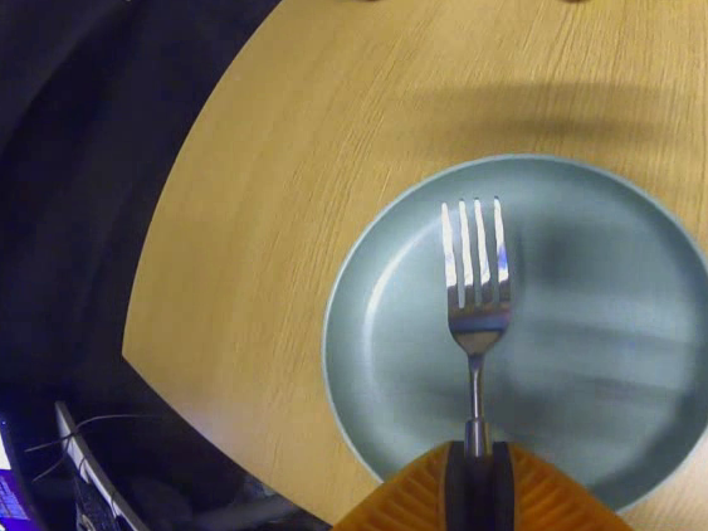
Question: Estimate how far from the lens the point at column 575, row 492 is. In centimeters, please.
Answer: 8.5 centimeters

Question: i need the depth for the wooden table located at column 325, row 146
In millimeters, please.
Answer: 314 millimeters

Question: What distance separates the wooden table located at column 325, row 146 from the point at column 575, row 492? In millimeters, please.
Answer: 302 millimeters

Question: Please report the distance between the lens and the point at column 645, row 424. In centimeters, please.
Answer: 14.1 centimeters

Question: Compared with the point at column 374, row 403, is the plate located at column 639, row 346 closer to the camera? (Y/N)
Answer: Y

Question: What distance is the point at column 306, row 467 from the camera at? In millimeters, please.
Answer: 261 millimeters

